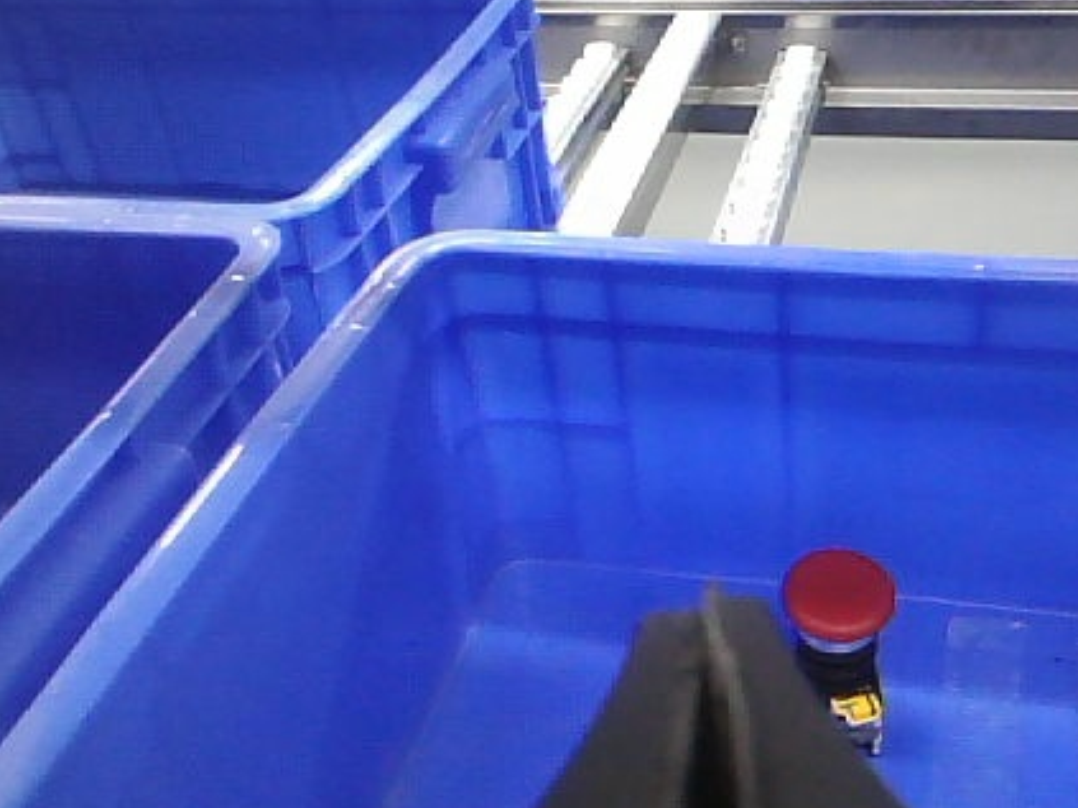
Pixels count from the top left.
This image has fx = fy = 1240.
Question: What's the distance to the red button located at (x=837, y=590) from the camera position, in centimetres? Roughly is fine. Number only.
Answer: 42

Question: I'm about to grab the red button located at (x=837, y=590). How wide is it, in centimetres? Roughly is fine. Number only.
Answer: 4

